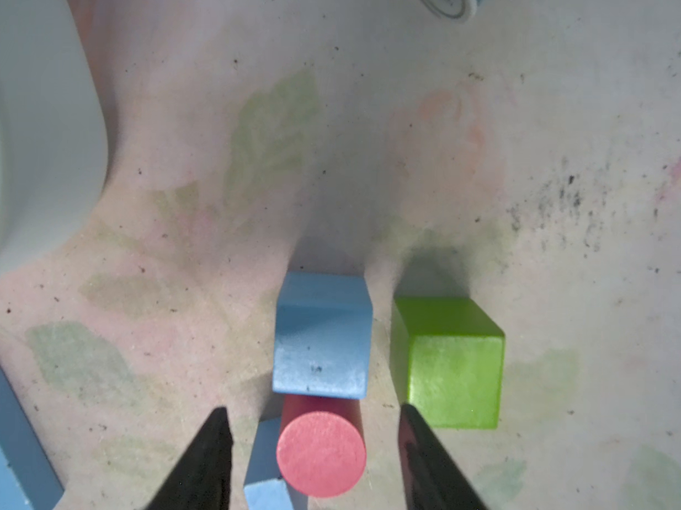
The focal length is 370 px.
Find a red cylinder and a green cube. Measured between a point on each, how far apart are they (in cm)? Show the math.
Red cylinder: at (322, 453), depth ≈ 12.2 cm
Green cube: at (448, 364), depth ≈ 11.5 cm
Gap in the image plane ≈ 4.9 cm
Depth gap = 12.2 − 11.5 = 0.7 cm
Distance = √(gap in the image plane² + depth gap²) = √(4.9² + 0.7²) = 4.9 cm
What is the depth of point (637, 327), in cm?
14.2
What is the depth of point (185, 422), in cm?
15.5
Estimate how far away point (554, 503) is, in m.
0.154
